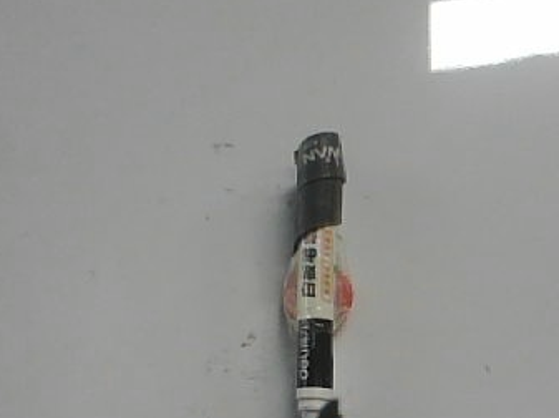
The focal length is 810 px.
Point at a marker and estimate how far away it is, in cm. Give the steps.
Pixel: (319, 156)
Edge pixels: (296, 285), (339, 285)
Apparent size = 339 − 296 = 43 px
Physical size ≈ 1.8 cm
Distance = focal length × physical size ÷ apparent size = 810 × 1.8 ÷ 43 = 33.9 cm
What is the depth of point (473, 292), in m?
0.35
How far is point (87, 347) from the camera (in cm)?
35.4
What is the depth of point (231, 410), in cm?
34.3
